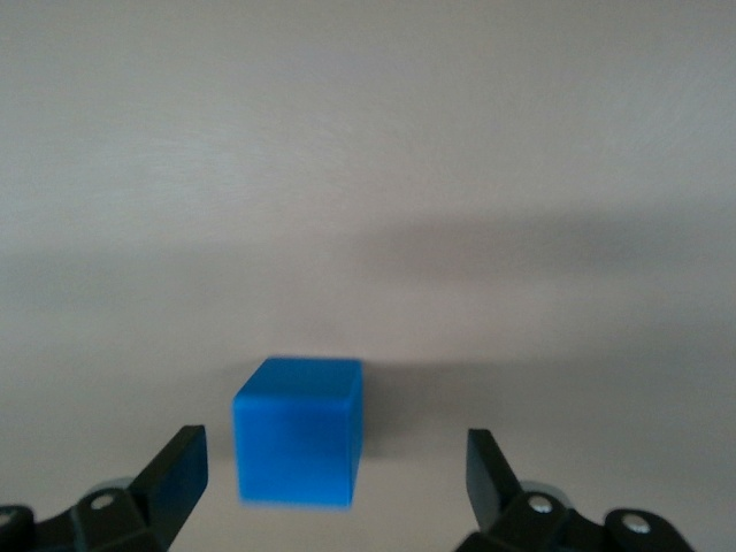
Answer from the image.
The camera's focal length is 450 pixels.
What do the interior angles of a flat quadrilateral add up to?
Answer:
They add up to 360 degrees.
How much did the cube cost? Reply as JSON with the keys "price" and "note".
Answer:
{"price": null, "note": "The price can't be told from the photo."}
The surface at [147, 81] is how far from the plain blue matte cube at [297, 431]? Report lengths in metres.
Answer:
0.171 m
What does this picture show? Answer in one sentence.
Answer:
It shows a blue cube on a pale, plain surface, seen from a camera mounted near a black two-fingered gripper.
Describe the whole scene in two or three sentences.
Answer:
A plain blue cube rests on a smooth, pale grey surface. Two black gripper fingers with silvery screws reach in from the bottom corners, one on each side of the cube. Soft shadows stretch across the surface.
